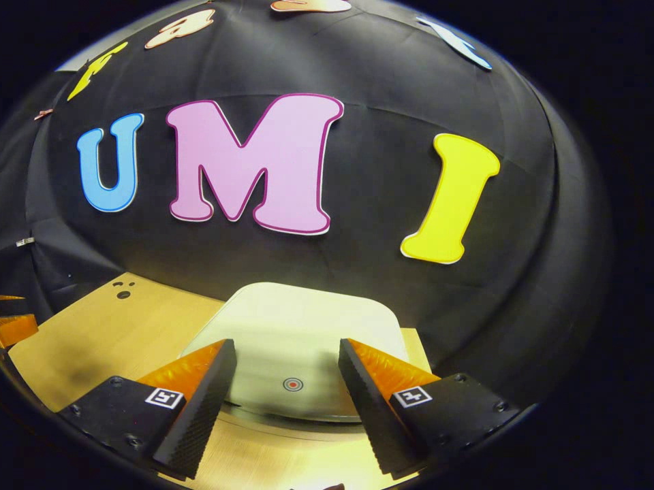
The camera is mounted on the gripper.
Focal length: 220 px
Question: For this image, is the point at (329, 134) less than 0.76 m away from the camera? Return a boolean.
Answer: true

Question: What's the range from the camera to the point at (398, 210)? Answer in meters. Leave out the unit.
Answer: 0.386

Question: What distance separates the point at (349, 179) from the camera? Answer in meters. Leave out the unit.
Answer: 0.360

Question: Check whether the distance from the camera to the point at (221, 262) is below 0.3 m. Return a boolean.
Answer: false

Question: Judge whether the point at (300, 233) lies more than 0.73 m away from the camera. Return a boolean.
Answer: false

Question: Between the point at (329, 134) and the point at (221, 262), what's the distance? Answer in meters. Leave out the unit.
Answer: 0.398

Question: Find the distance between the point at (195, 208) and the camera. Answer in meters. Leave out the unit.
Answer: 0.388

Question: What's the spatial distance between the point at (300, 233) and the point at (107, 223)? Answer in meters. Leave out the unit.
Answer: 0.604

